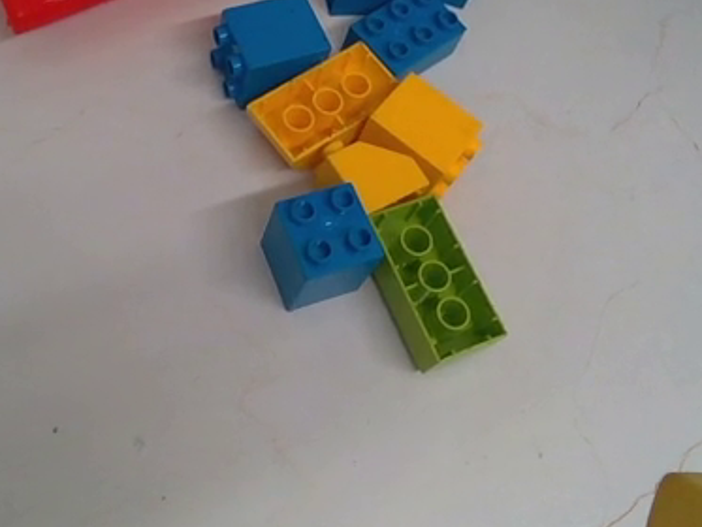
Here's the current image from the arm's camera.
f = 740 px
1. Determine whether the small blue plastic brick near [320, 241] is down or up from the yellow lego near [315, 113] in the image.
down
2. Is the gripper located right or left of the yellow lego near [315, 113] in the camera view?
left
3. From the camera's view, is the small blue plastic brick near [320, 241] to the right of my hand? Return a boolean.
true
